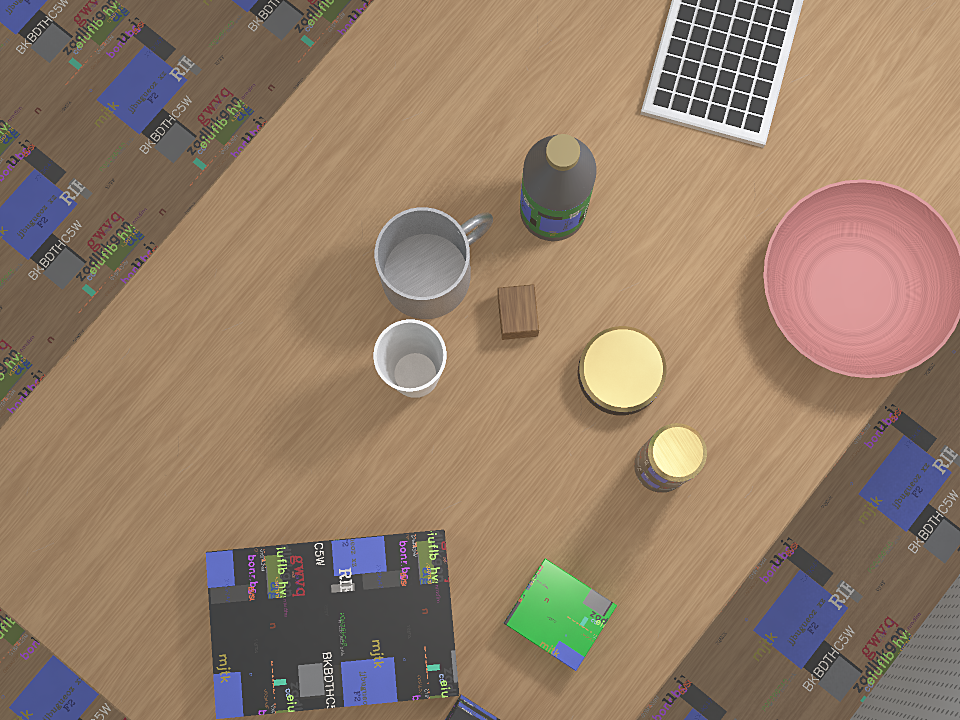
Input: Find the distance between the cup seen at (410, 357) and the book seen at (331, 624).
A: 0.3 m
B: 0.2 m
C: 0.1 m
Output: A
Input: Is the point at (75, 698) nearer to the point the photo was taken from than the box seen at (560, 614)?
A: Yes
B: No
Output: B
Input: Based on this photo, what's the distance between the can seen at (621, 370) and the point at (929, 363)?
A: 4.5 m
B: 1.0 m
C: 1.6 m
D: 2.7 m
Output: B
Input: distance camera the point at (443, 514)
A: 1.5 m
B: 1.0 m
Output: A
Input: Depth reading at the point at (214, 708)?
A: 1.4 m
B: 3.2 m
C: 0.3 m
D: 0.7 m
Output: A
